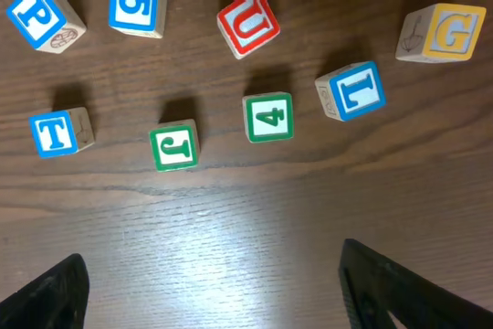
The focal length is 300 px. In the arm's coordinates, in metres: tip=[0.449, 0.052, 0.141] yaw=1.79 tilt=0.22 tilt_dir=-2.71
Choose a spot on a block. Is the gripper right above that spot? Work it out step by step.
Block: pixel (441, 28)
Where the gripper would land: (213, 168)
Gap right in the picture: about 0.137 m
Gap up in the picture: about 0.097 m
Picture right, in the arm's axes = (cos(yaw), sin(yaw)) = (cos(1.79), sin(1.79)) = (-0.217, 0.976)
Picture up, in the arm's axes = (-sin(yaw), cos(yaw)) = (-0.976, -0.217)
Move = gap right * picture right + gap up * picture up = 0.137 * (-0.217, 0.976) + 0.097 * (-0.976, -0.217) = (-0.124, 0.113) m
Goal = tip + move = (0.449, 0.052) + (-0.124, 0.113) = (0.325, 0.165) m
Length of the move = sqrt((-0.124)^2 + 0.113^2) = 0.168 m
Lined up (within 0.02 m)? 0.168 >= 0.02, so no
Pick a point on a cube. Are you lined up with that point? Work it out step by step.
Cube: pixel (62, 131)
Where the gripper would land: (213, 168)
Gap right in the picture: about -0.105 m
Gap up in the picture: about 0.033 m
Picture right, in the arm's axes = (cos(yaw), sin(yaw)) = (cos(1.79), sin(1.79)) = (-0.217, 0.976)
Picture up, in the arm's axes = (-sin(yaw), cos(yaw)) = (-0.976, -0.217)
Move = gap right * picture right + gap up * picture up = -0.105 * (-0.217, 0.976) + 0.033 * (-0.976, -0.217) = (-0.009, -0.110) m
Goal = tip + move = (0.449, 0.052) + (-0.009, -0.110) = (0.440, -0.058) m
Length of the move = sqrt((-0.009)^2 + (-0.110)^2) = 0.110 m
Lined up (within 0.02 m)? 0.110 >= 0.02, so no
